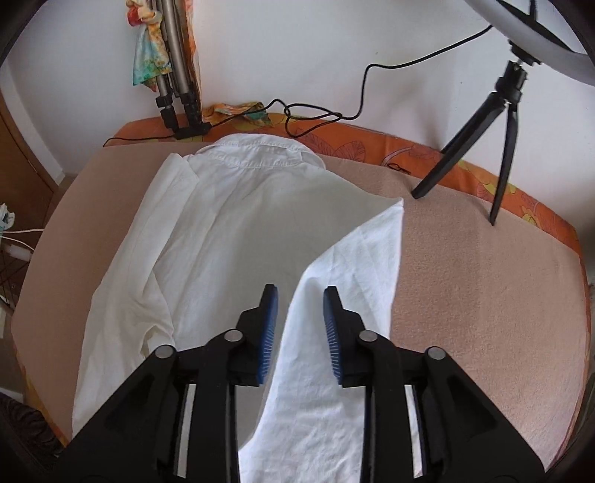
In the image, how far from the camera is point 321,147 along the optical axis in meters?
0.281

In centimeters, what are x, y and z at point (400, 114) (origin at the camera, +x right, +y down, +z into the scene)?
(14.5, -17.5, 27.1)

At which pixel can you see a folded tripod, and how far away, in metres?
(175, 93), 0.266 metres

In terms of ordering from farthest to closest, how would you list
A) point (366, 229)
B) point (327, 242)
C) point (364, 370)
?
point (327, 242) > point (366, 229) > point (364, 370)

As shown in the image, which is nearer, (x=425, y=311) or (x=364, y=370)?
(x=364, y=370)

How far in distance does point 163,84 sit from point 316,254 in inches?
13.07

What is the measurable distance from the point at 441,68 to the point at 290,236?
28.0 centimetres

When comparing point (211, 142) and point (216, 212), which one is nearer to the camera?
point (216, 212)

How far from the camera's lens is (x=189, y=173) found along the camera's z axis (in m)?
0.242

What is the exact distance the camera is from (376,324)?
6.00 inches

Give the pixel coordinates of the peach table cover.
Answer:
[483, 297]

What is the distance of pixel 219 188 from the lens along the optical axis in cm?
23.6

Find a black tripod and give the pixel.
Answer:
(481,119)

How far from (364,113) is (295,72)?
0.115 meters

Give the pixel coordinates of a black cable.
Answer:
[316, 112]

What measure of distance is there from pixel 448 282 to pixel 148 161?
0.429m

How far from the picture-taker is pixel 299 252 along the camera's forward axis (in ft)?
0.656

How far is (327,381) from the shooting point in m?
0.138

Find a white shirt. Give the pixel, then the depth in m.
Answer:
(241, 222), 0.212 m

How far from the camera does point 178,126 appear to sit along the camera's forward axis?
32.1 cm

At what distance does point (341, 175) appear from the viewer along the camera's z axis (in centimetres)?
25.2

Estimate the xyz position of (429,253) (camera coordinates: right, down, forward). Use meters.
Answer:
(0.131, 0.016, 0.204)
